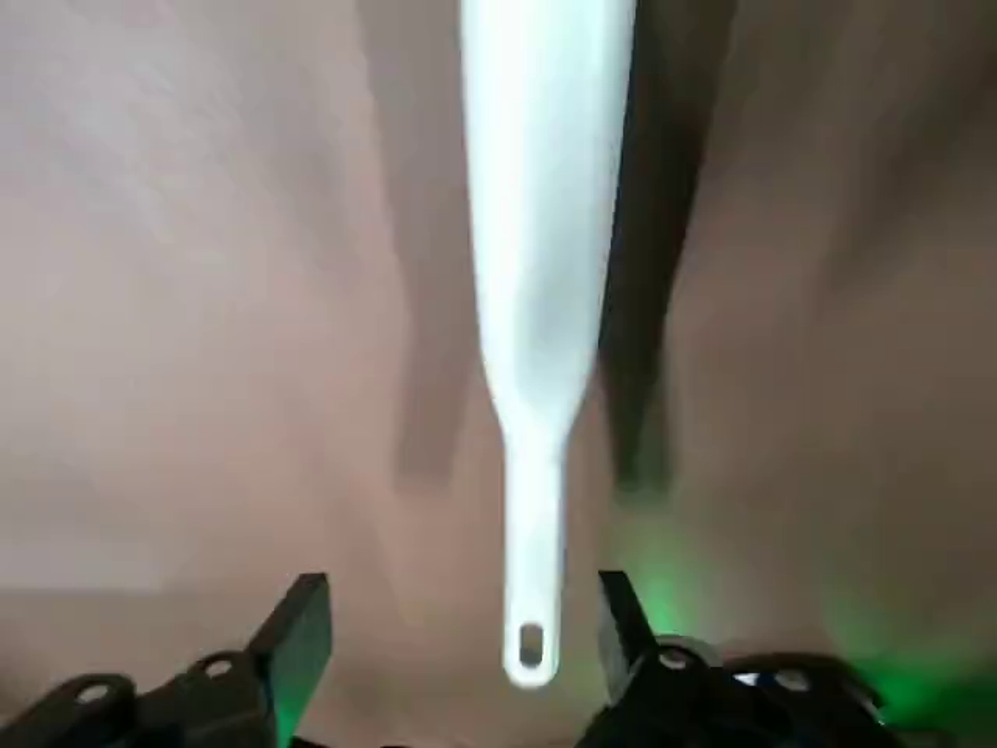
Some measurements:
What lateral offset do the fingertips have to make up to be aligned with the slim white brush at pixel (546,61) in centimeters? right: 2.0
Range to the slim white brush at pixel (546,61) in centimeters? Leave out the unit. 14.9
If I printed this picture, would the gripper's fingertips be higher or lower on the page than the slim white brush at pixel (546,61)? lower
